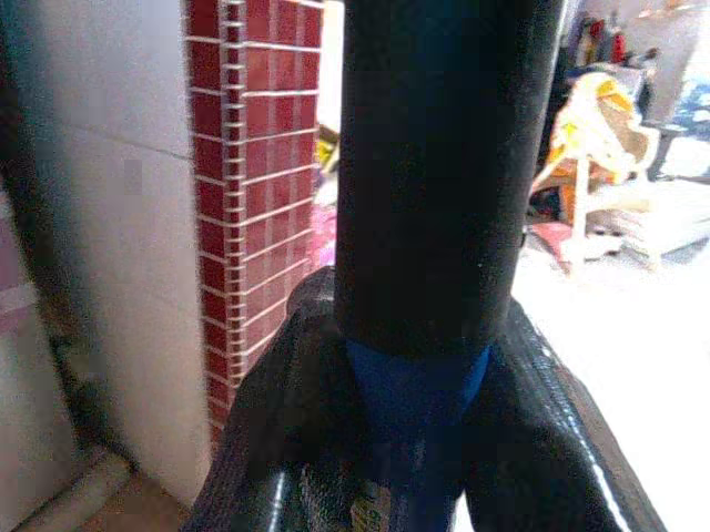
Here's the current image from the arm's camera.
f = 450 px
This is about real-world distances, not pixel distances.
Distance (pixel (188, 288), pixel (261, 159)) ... 23.3 cm
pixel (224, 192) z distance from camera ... 51.7 cm
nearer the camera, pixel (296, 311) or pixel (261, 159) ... pixel (296, 311)
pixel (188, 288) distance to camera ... 64.2 cm
